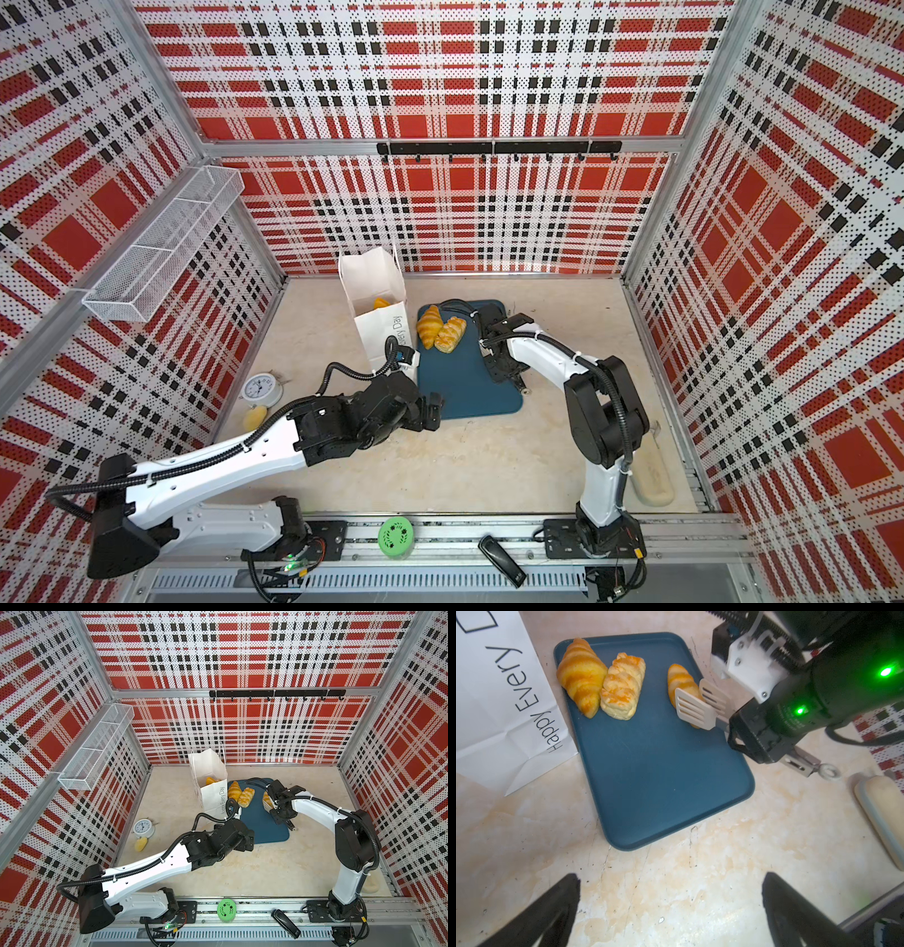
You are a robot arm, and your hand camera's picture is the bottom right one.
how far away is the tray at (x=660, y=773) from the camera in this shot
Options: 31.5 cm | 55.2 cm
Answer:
31.5 cm
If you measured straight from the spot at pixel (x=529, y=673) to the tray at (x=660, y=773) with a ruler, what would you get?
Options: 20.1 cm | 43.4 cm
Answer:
20.1 cm
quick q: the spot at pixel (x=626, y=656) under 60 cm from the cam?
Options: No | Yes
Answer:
Yes
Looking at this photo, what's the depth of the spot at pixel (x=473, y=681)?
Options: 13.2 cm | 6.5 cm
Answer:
13.2 cm
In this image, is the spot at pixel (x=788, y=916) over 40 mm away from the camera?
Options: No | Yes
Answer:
Yes
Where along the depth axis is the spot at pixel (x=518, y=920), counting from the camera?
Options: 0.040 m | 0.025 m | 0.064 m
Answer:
0.064 m
